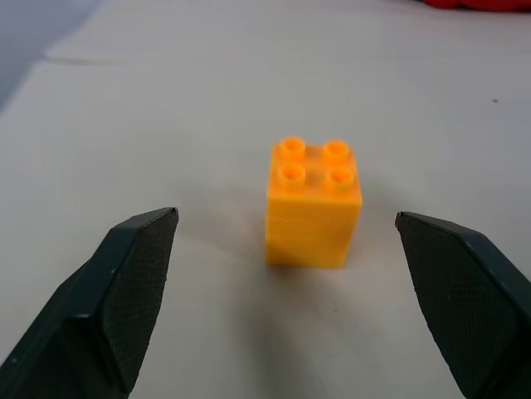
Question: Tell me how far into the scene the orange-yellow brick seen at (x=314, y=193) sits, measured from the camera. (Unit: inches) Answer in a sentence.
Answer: The distance between the lens and the orange-yellow brick seen at (x=314, y=193) is 4.5 in.

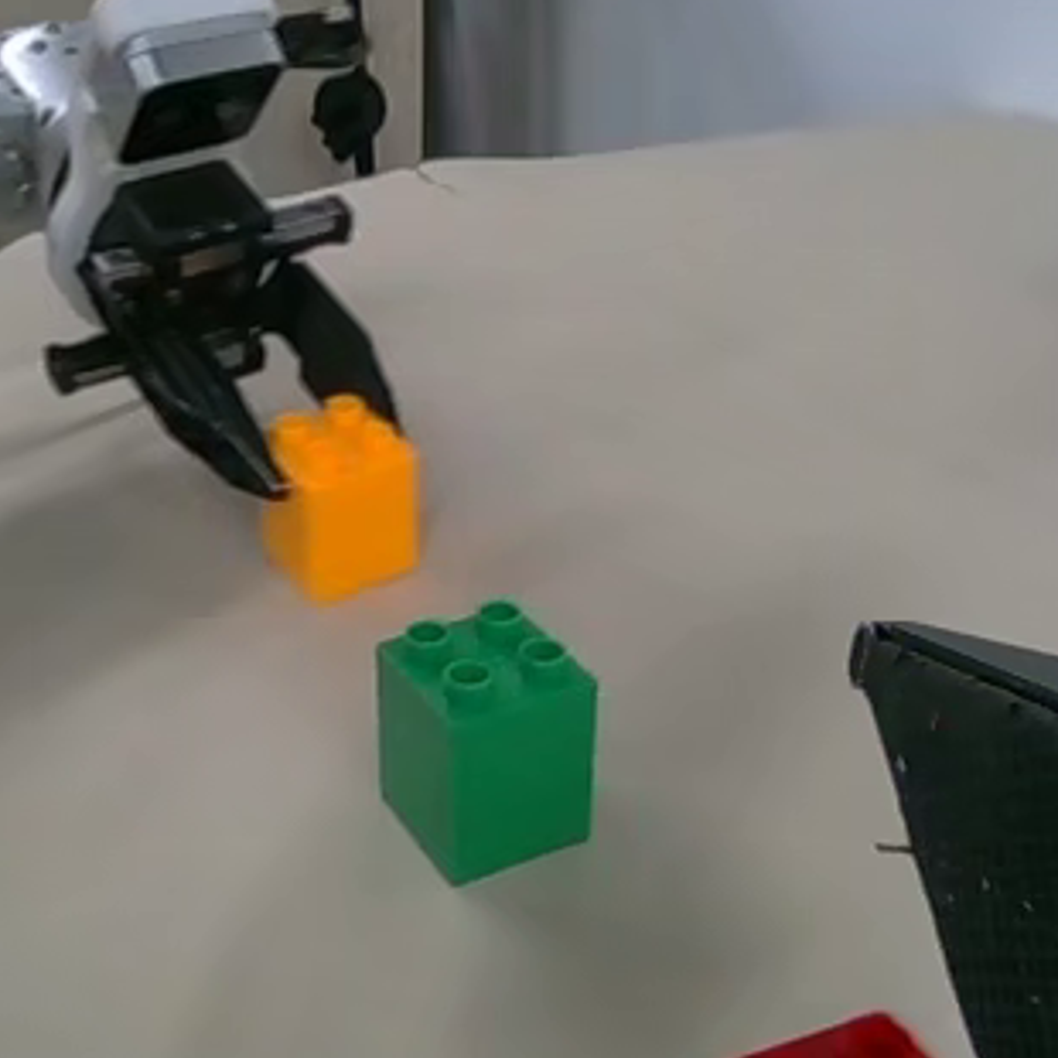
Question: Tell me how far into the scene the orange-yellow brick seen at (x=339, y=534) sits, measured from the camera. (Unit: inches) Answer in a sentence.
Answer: The distance between the lens and the orange-yellow brick seen at (x=339, y=534) is 13.4 in.

